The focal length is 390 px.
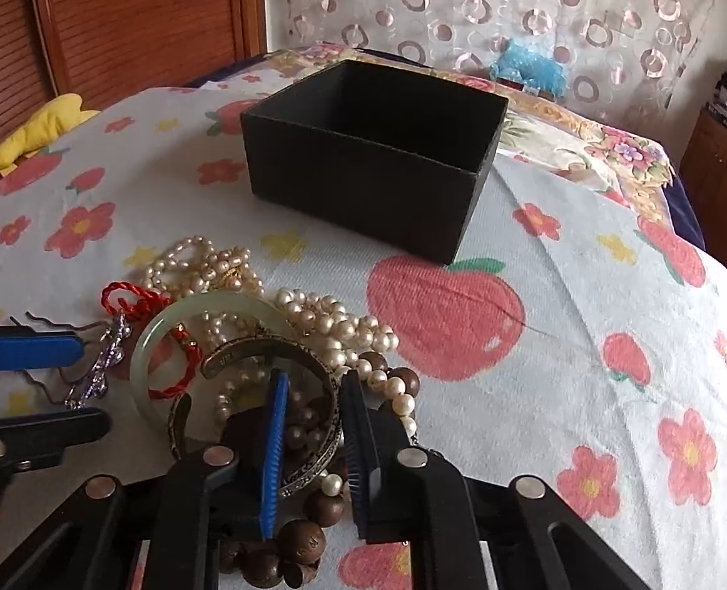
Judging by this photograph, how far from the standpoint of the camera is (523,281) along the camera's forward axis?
19.5cm

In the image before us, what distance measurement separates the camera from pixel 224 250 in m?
0.18

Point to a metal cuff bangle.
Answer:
[316, 404]

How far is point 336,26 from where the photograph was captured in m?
1.77

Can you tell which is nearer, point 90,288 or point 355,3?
point 90,288

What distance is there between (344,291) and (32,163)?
34.7 cm

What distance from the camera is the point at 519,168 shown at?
0.27 metres

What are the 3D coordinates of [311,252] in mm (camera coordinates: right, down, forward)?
(-27, -22, 197)

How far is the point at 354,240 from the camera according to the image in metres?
0.20

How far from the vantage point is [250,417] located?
0.09m

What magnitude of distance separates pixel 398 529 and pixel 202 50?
4.278 feet

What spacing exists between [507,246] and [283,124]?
14.0cm

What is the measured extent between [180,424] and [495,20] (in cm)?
209.0

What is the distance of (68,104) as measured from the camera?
1.447 feet

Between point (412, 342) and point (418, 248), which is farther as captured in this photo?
point (418, 248)

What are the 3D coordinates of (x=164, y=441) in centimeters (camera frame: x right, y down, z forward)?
(-7.5, 5.7, 12.6)

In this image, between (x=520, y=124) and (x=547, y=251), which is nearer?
(x=547, y=251)

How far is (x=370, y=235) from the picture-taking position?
204mm
